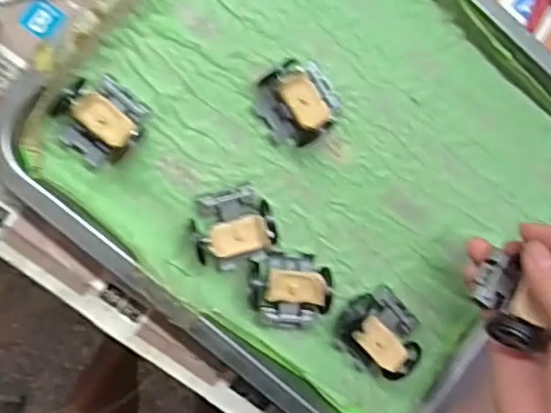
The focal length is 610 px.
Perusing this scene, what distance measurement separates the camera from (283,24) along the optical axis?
1.172 ft

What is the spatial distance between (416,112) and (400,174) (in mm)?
40

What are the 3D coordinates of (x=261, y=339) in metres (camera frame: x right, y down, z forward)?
(-0.009, 0.077, 0.369)

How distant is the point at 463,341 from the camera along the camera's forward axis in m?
0.387

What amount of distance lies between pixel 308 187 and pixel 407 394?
141 mm

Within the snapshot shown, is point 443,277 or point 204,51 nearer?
point 204,51

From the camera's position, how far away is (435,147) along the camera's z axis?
0.382 meters

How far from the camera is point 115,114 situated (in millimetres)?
328

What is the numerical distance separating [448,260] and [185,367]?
0.176 metres

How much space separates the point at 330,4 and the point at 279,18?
3.2 centimetres

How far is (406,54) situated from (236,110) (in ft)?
0.363

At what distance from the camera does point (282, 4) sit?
35.5 cm

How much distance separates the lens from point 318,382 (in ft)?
1.243

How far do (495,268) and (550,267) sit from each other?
2.9cm

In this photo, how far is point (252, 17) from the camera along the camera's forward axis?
354 millimetres

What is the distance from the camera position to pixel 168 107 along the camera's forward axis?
35.1 centimetres

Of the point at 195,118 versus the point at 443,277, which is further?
the point at 443,277

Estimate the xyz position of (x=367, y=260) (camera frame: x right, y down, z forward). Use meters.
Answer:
(0.056, 0.032, 0.384)

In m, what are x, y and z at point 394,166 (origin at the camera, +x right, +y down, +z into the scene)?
(0.073, -0.025, 0.376)

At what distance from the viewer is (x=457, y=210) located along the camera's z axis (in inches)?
15.35
